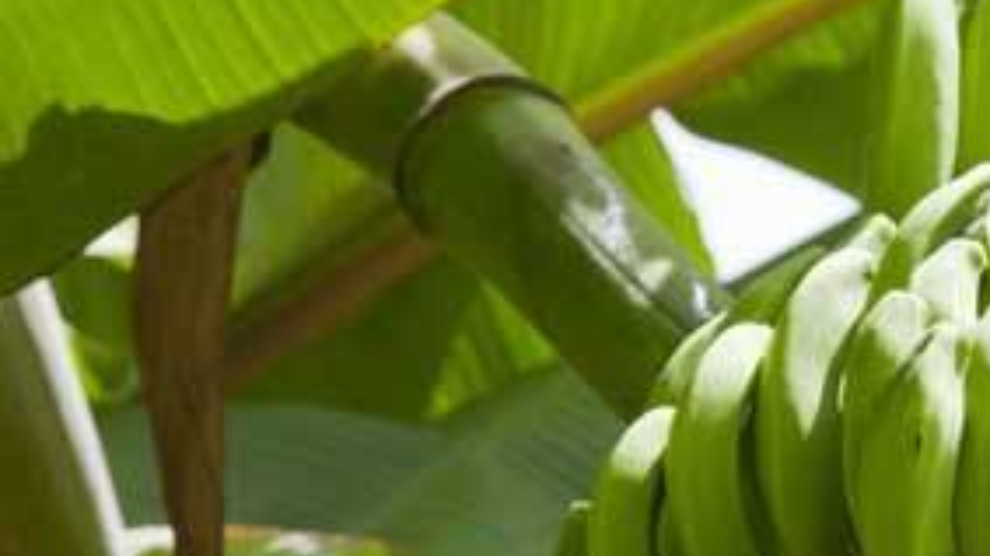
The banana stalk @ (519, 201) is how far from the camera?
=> roughly 2.13 m
